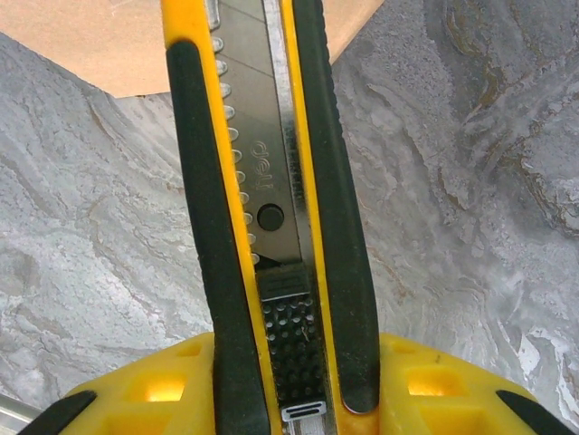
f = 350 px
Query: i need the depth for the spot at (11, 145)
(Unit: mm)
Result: 207 millimetres.
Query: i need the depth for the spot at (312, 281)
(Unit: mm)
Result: 77 millimetres.
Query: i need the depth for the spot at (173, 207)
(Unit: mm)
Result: 229 millimetres.
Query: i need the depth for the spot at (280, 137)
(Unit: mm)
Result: 75 millimetres.
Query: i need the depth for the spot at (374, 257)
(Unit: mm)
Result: 260 millimetres.
